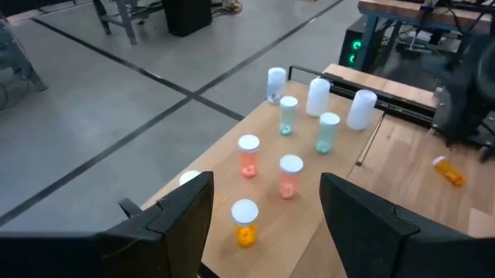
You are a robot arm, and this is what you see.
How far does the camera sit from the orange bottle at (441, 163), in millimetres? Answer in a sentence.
The orange bottle at (441, 163) sits 529 millimetres from the camera.
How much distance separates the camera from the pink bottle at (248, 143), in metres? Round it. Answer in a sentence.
The pink bottle at (248, 143) appears at a camera distance of 0.32 metres.
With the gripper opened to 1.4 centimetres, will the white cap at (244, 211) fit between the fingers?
No.
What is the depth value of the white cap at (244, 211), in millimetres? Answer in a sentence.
Seen from the camera, the white cap at (244, 211) lies at a depth of 248 millimetres.
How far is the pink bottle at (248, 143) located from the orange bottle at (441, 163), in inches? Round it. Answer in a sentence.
Taking depth into account, the pink bottle at (248, 143) and the orange bottle at (441, 163) are 18 inches apart.
